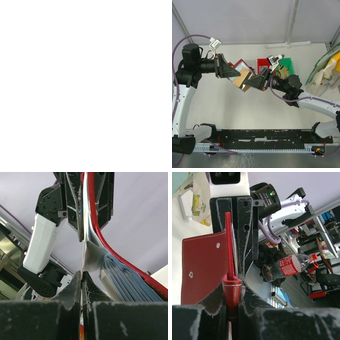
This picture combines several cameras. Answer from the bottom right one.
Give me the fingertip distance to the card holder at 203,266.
~5.0 centimetres

